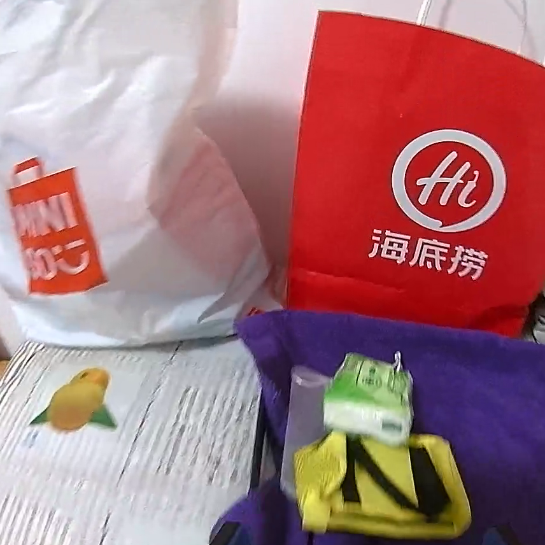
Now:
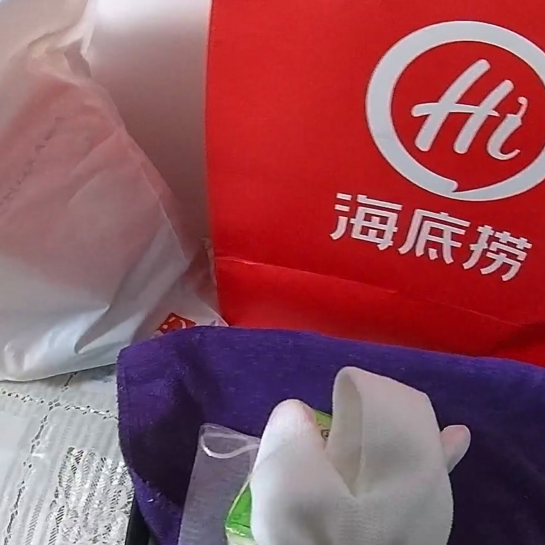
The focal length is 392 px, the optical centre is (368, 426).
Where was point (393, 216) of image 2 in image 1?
[405, 243]
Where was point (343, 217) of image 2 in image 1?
[376, 244]
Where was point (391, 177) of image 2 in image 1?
[405, 220]
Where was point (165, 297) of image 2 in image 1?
[254, 292]
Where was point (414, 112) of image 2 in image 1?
[417, 183]
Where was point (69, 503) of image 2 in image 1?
[190, 422]
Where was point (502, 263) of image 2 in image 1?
[471, 268]
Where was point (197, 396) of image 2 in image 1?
[288, 350]
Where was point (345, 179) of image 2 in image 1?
[377, 222]
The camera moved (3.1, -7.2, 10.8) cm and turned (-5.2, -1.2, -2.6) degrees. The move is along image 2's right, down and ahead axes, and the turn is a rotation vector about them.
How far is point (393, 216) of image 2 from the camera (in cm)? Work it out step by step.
In image 1: (405, 243)
Lens distortion: too large to triangulate
Depth ≈ 16.1 cm
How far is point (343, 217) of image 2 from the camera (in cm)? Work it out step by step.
In image 1: (376, 244)
Lens distortion: too large to triangulate
Depth ≈ 16.4 cm
